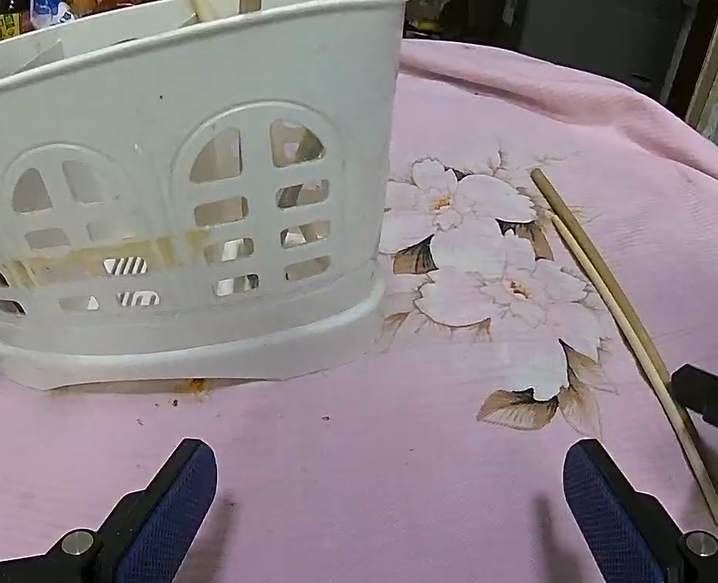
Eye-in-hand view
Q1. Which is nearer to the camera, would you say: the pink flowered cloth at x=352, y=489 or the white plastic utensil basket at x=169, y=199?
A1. The white plastic utensil basket is in front.

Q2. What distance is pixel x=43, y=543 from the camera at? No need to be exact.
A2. Looks like 11 cm.

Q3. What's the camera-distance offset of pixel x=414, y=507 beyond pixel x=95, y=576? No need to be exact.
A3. Around 7 cm, I think.

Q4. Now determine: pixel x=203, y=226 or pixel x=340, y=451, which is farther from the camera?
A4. That would be pixel x=340, y=451.

